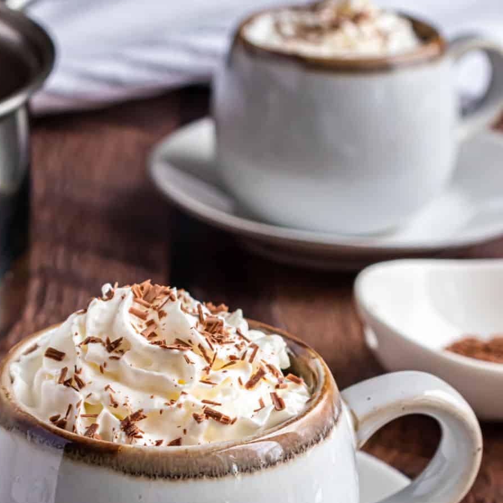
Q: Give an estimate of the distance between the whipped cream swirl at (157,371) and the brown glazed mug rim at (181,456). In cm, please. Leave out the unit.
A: 3.8
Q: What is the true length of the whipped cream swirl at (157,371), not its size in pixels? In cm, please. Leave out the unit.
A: 7.2
